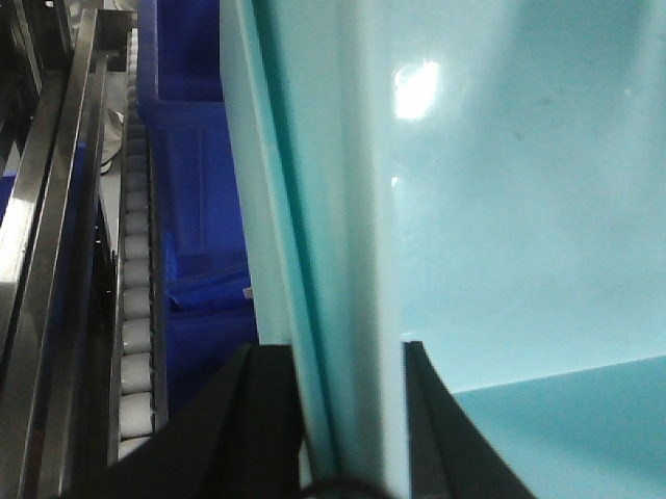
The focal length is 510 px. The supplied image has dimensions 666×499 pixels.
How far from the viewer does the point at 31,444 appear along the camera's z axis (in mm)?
342

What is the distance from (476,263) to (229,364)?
15.3 cm

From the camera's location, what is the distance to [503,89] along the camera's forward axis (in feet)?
0.726

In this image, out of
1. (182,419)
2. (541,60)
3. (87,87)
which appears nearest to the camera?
(182,419)

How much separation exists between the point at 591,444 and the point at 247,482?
0.203 meters

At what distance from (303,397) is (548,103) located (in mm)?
188

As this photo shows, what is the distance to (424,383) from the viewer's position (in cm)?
9.1

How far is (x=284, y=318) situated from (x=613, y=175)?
0.628 feet

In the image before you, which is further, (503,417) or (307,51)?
(503,417)

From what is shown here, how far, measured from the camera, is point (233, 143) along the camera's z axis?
0.215 m

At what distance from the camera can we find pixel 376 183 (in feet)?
0.270

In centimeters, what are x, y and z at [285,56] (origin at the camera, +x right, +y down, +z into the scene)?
(-0.8, -4.0, 12.1)

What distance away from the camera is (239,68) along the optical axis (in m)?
0.150

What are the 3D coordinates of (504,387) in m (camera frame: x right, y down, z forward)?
(0.086, 0.075, 0.243)

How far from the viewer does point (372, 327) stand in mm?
83

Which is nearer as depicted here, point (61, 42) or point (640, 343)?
point (640, 343)

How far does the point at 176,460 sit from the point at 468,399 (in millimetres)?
198

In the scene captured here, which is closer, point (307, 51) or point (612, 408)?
point (307, 51)

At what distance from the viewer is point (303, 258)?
111mm

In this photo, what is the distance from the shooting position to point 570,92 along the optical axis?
0.745 feet

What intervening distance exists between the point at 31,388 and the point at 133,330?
9.8 centimetres

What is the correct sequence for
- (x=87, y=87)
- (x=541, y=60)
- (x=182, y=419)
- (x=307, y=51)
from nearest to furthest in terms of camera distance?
(x=182, y=419), (x=307, y=51), (x=541, y=60), (x=87, y=87)

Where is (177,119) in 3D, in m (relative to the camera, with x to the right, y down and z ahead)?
(-0.122, -0.092, 0.435)
